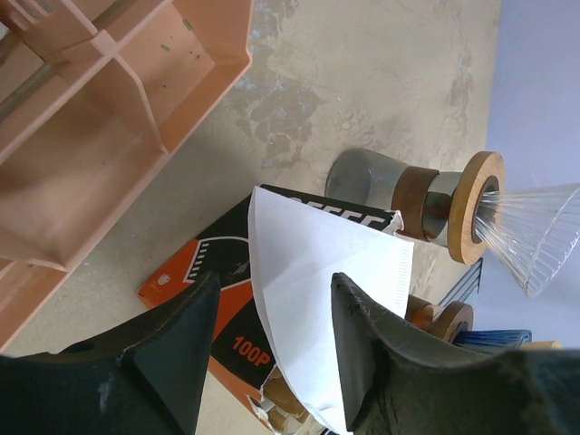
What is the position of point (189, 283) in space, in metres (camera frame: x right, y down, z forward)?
(-0.069, 0.041, 0.232)

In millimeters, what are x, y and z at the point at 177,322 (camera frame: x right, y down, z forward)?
(-30, 26, 90)

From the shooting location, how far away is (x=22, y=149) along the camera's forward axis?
0.535 ft

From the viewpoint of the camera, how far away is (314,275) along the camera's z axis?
0.167 metres

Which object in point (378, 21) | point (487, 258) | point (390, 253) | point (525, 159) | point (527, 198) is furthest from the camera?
point (487, 258)

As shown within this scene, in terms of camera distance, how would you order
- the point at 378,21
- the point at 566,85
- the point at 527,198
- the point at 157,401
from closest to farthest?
1. the point at 157,401
2. the point at 527,198
3. the point at 378,21
4. the point at 566,85

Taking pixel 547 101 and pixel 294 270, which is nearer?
pixel 294 270

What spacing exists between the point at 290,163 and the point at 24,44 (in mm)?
206

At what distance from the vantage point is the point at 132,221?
235mm

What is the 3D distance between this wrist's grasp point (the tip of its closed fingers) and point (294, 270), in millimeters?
14

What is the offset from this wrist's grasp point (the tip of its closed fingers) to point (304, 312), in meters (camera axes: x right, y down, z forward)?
(0.013, 0.017, 0.014)

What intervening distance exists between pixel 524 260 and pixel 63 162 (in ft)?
0.972

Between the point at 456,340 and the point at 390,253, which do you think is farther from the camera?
the point at 456,340

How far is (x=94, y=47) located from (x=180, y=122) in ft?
0.306

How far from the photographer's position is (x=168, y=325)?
8.7 cm

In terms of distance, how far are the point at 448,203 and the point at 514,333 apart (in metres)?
0.132

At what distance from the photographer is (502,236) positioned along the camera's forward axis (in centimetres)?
27.2

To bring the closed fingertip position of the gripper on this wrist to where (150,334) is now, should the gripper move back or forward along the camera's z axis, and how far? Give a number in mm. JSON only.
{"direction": "back", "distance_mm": 67}

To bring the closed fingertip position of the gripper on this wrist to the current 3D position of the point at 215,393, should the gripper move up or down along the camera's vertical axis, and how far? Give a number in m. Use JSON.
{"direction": "down", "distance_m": 0.135}

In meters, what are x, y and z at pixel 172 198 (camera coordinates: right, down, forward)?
(-0.087, -0.015, 0.252)

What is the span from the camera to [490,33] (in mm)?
591

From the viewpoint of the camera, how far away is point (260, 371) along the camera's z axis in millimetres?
166

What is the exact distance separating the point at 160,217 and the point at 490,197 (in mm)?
262

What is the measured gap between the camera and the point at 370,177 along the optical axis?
0.354 meters

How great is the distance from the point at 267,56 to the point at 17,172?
0.637 feet

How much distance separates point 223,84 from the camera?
22.1 centimetres

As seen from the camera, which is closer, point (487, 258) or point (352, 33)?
point (352, 33)
